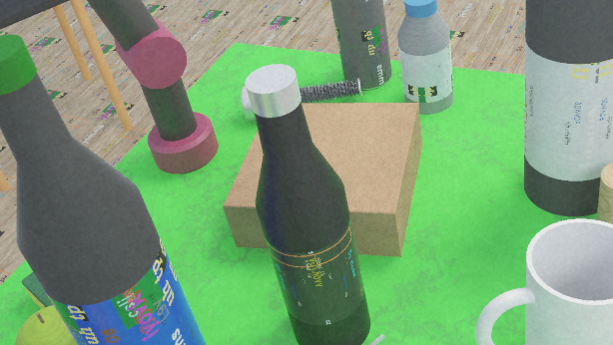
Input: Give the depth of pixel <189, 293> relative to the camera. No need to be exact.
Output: ~0.62 m
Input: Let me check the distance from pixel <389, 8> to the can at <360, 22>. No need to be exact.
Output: ~1.71 m
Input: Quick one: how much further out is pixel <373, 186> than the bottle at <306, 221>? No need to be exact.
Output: ~0.15 m
